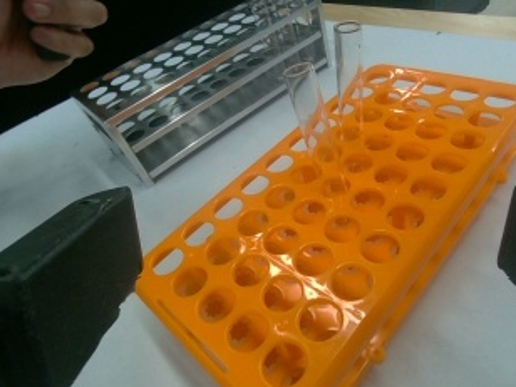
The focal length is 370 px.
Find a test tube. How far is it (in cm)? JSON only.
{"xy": [349, 29], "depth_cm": 19.1}
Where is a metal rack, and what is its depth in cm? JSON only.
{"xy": [166, 103], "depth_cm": 31.0}
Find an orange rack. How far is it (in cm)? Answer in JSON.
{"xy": [282, 283], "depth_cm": 17.1}
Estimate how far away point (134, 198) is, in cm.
32.5
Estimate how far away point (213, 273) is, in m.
0.18
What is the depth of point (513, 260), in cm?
8.1
